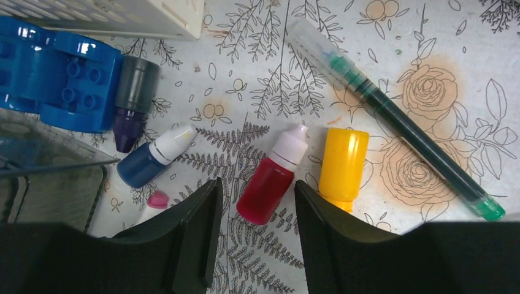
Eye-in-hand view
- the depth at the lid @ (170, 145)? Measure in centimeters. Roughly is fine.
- 15 cm.
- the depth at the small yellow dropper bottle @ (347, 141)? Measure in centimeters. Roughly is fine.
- 13 cm.
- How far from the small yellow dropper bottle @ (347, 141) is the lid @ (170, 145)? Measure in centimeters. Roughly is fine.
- 10 cm.
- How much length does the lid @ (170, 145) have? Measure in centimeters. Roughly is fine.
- 3 cm.
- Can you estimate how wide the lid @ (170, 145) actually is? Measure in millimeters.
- 15 mm.
